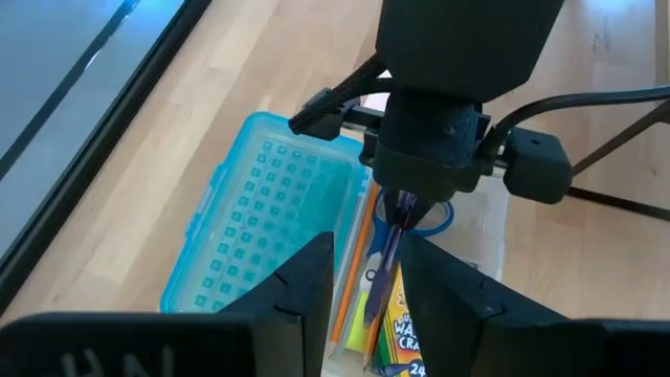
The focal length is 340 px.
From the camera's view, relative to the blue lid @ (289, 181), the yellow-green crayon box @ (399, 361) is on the right.
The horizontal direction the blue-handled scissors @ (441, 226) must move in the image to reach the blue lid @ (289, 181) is left.
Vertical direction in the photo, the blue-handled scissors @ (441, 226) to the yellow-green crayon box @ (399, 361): down.
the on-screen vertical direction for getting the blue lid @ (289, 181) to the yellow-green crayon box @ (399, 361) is down
